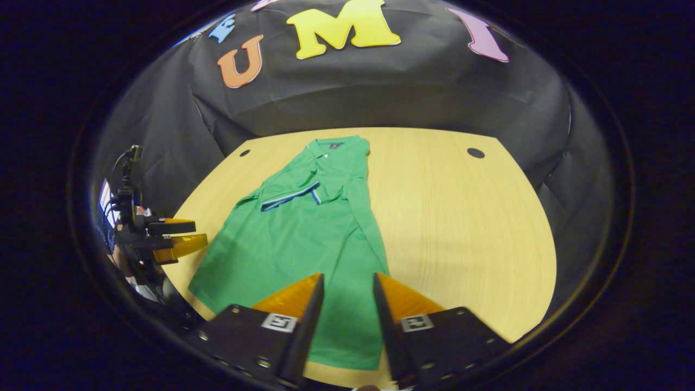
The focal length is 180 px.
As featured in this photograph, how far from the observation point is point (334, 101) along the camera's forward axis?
0.512 meters

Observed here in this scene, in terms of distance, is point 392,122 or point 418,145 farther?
point 392,122

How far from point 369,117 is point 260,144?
0.483 metres

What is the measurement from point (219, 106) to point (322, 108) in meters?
0.599

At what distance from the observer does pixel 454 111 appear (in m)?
0.412

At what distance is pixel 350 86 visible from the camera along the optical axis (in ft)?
1.476

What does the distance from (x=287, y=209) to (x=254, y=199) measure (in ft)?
0.383

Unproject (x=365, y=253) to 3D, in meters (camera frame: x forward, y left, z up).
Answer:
(0.246, -0.025, -0.090)

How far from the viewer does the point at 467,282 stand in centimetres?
17.6

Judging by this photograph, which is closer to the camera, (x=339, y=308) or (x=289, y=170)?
(x=339, y=308)

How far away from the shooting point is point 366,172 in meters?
0.371

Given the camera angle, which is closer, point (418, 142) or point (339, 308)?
point (339, 308)

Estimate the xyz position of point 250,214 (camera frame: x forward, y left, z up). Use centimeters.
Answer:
(34.3, 21.8, -3.6)

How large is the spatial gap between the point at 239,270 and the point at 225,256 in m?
0.058

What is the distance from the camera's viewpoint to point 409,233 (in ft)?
0.847

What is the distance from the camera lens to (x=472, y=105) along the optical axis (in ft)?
1.189

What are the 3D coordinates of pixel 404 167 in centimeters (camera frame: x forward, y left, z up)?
(37.6, -12.8, 8.5)

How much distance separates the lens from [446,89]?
1.172 feet

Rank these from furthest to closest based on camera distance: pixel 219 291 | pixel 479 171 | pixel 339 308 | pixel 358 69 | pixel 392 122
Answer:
pixel 392 122
pixel 358 69
pixel 479 171
pixel 219 291
pixel 339 308

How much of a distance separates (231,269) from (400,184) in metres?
0.385

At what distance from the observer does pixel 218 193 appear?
45.0 cm

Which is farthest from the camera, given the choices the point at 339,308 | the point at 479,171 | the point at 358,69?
the point at 358,69

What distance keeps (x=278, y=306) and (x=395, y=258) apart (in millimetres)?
189
